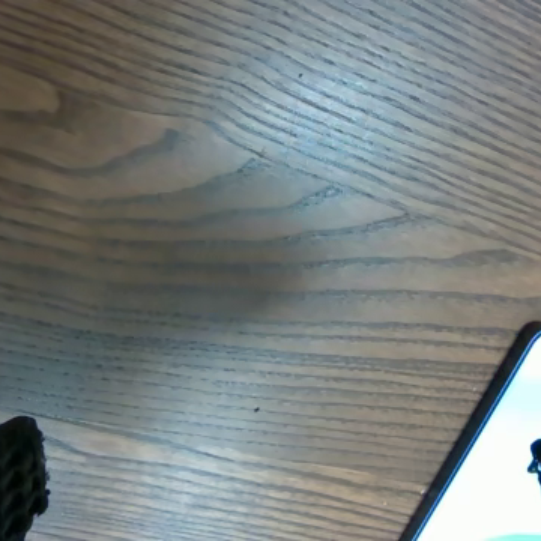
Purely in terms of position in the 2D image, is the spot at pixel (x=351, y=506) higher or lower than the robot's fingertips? Lower
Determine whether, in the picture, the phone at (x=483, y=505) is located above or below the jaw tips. Below
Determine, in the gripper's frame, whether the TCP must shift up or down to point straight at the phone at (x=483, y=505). Down
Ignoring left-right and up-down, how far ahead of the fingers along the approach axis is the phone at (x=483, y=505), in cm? Approximately 9.5 cm
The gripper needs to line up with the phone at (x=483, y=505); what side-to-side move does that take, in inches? Right by 4.0 in
